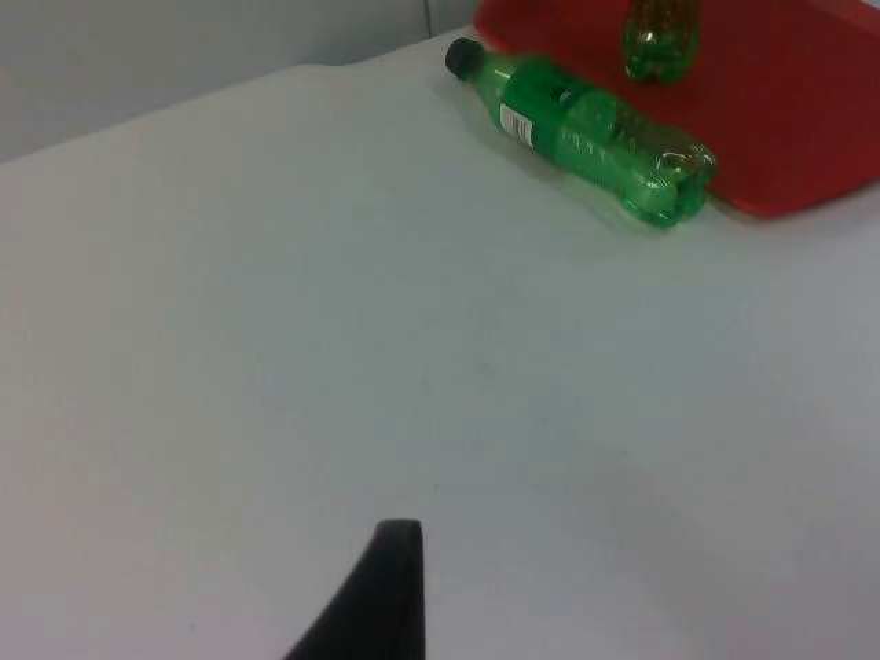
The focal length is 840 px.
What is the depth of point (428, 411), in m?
0.486
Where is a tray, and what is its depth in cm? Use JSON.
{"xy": [799, 125], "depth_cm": 62.5}
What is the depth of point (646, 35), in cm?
64.9
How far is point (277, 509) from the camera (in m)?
0.452
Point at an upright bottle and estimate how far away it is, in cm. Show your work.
Pixel: (657, 39)
Endpoints: (623, 38), (697, 43)
Size in pixels = sqrt((697 - 623)^2 + (43 - 38)^2) = 74 px
True size ≈ 5.6 cm
Distance from the camera = focal length * true size / size in pixels = 840 * 5.6 / 74 = 63.6 cm
